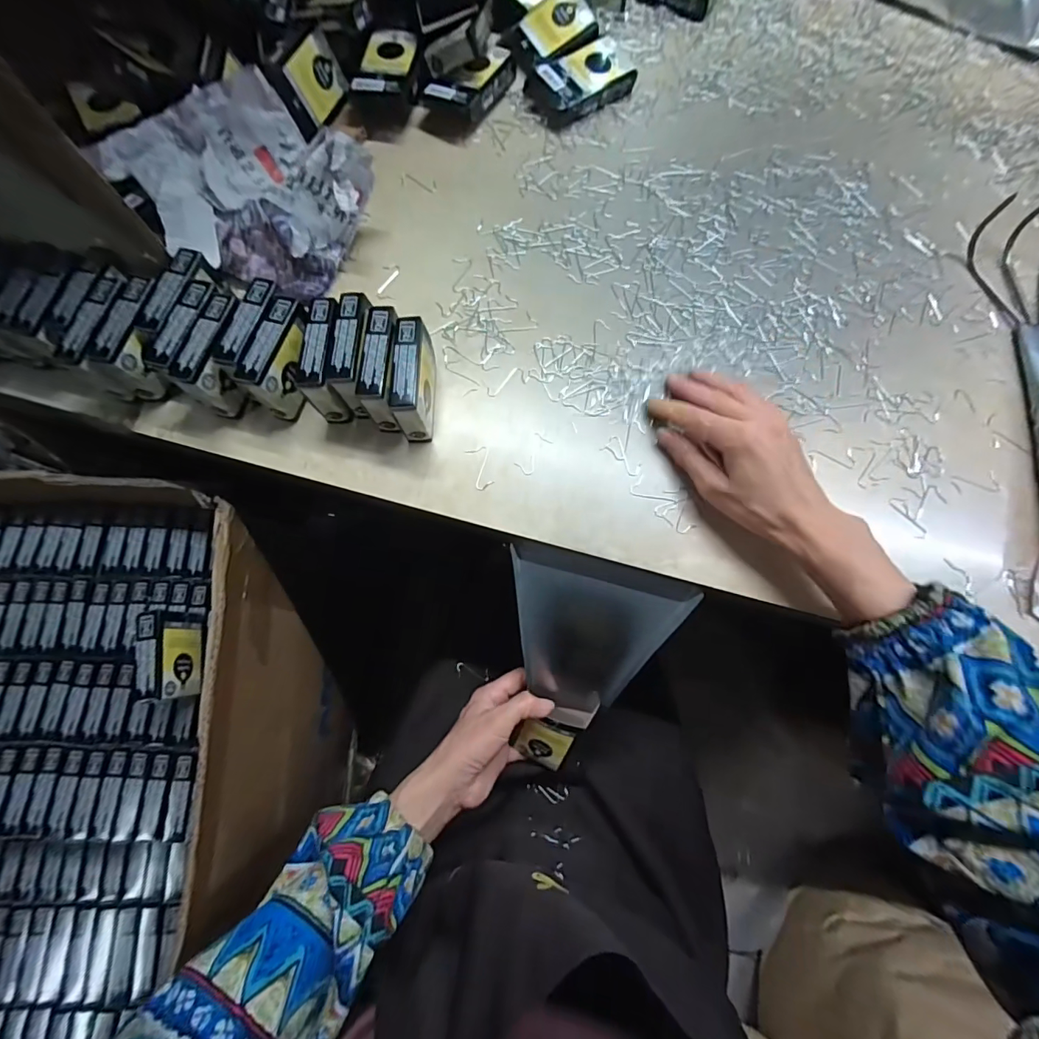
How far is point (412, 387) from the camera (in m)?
0.339
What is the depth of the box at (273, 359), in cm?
35.6
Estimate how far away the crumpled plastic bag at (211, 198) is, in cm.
39.6
